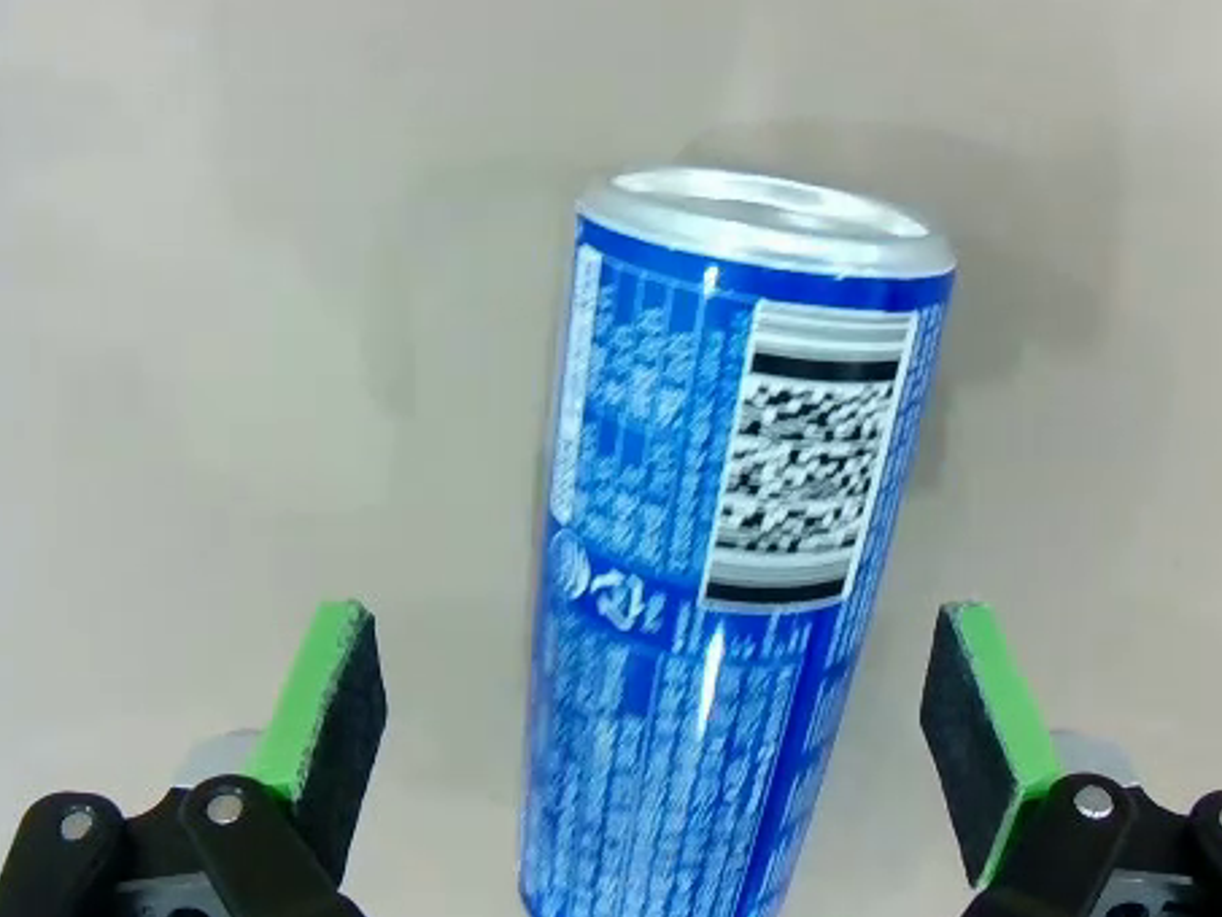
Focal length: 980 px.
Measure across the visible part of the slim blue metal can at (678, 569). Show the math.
Real size ≈ 4.9 cm
Opposite edges: (537, 548), (873, 599)
Size in the image = √((873 − 537)² + (599 − 548)²) = 340 px
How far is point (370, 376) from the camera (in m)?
0.179
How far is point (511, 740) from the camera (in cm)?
20.6
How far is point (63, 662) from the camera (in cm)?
21.6
